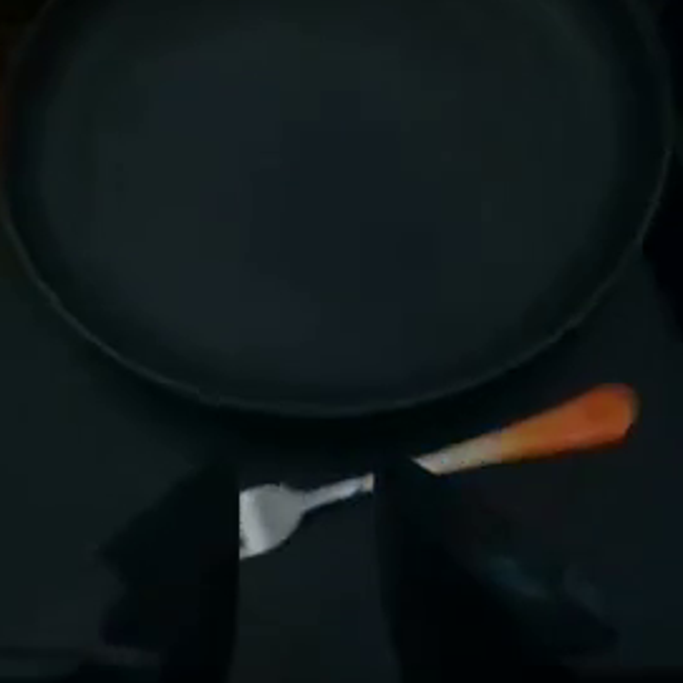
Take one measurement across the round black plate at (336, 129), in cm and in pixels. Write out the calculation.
Actual span ≈ 25.4 cm
Edges: (3, 157), (666, 157)
Apparent span = 666 − 3 = 663 px
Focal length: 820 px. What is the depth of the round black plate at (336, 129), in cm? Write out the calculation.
Distance = focal length × actual span ÷ apparent span = 820 × 25.4 ÷ 663 = 31.4 cm
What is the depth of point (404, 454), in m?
0.293
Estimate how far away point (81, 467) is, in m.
0.301
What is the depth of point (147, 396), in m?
0.310
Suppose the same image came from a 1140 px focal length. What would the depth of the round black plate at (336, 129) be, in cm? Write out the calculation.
Distance = focal length × actual span ÷ apparent span = 1140 × 25.4 ÷ 663 = 43.7 cm
